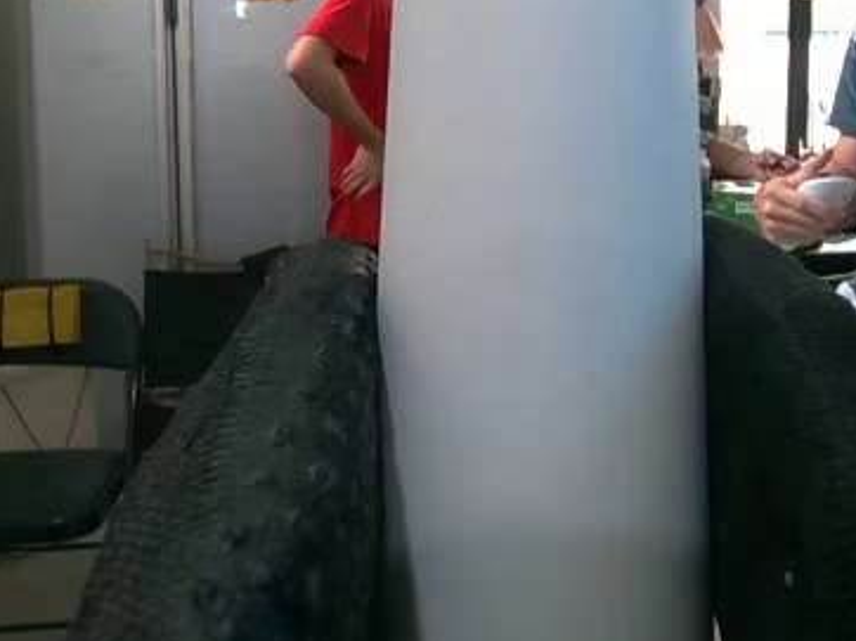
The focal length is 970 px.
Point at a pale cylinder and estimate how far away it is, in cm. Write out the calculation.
Position in the image: (542, 230)
Edges: (386, 182), (698, 182)
Size in the image = 698 - 386 = 312 px
Physical size ~ 2.8 cm
Depth = focal length * physical size / size in the image = 970 * 2.8 / 312 = 8.7 cm
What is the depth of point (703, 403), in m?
0.082
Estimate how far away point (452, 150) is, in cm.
8.3
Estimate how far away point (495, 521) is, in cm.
7.7
